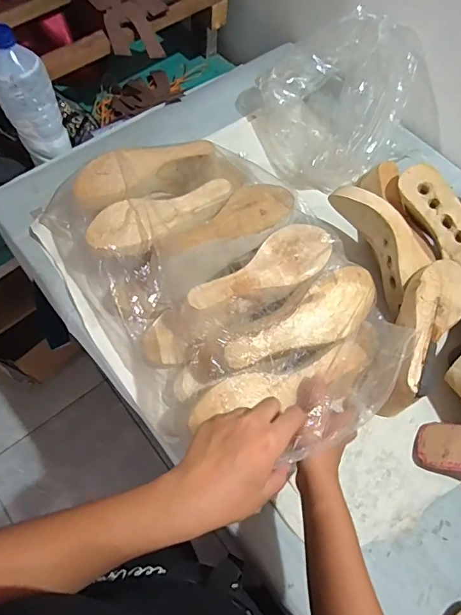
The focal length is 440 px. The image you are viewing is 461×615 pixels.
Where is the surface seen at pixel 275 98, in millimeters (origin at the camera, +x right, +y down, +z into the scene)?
(79, -363, 769)

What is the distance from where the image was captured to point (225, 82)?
0.845 m

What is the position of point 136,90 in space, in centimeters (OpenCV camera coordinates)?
(-21.5, -49.6, 101.7)

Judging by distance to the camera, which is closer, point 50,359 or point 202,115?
point 202,115

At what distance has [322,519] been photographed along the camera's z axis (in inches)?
15.56

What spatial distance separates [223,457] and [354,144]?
52.8 cm

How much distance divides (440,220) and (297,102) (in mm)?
355

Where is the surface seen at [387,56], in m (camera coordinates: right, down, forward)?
(0.247, -0.395, 0.696)

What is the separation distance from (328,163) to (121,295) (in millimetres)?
374

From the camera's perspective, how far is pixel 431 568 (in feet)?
1.695

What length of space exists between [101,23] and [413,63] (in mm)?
561

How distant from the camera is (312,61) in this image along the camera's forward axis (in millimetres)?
772

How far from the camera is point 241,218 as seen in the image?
579mm

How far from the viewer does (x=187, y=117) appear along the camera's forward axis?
2.711ft

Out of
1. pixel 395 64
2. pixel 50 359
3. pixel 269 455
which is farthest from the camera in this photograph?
pixel 50 359

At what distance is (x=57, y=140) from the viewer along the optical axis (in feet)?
2.577

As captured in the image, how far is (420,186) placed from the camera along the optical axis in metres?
0.639

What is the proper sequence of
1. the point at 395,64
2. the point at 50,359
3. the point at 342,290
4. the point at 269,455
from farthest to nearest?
the point at 50,359
the point at 395,64
the point at 342,290
the point at 269,455

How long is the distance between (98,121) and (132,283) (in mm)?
596

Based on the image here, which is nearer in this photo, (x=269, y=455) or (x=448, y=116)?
(x=269, y=455)

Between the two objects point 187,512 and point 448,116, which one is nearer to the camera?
point 187,512

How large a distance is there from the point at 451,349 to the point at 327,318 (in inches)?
8.86

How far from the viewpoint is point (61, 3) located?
879 mm
